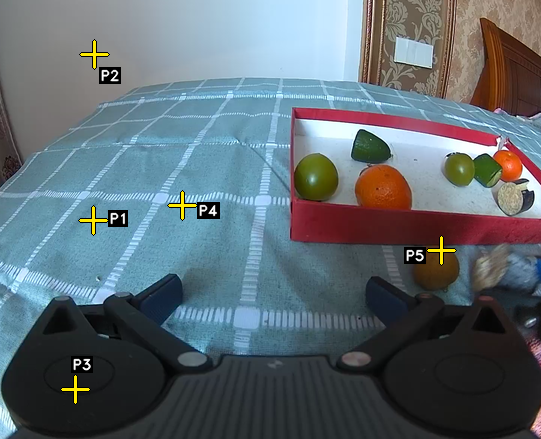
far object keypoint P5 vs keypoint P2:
keypoint P2
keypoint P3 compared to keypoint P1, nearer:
keypoint P3
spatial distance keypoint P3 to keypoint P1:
0.20 m
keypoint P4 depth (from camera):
0.22 m
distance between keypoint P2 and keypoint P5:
0.96 m
